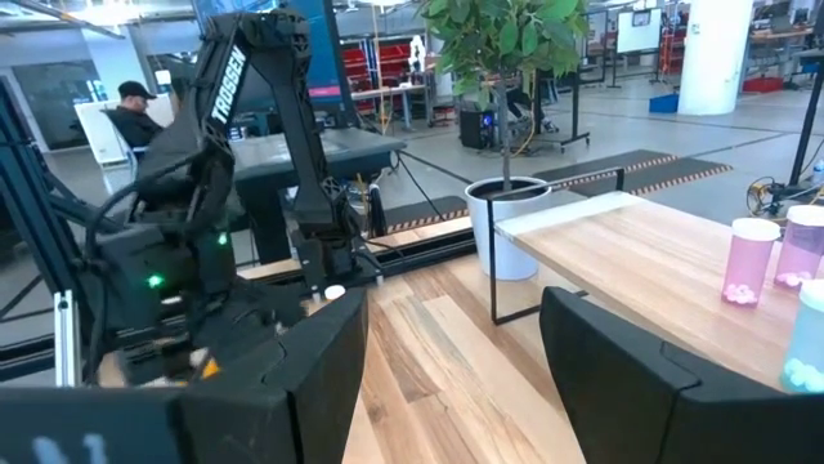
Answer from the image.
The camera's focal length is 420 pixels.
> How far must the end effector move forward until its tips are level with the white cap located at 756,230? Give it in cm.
Something like 20.0 cm.
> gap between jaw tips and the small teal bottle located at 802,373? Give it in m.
Something like 0.245 m.
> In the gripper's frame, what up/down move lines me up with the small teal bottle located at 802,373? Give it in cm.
Move the gripper 9.8 cm down.
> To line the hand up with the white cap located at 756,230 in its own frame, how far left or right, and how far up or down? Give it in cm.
You'd move 24.6 cm right and 5.2 cm down.
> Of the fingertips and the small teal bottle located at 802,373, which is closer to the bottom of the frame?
The small teal bottle located at 802,373 is closer to the bottom edge than the fingertips.
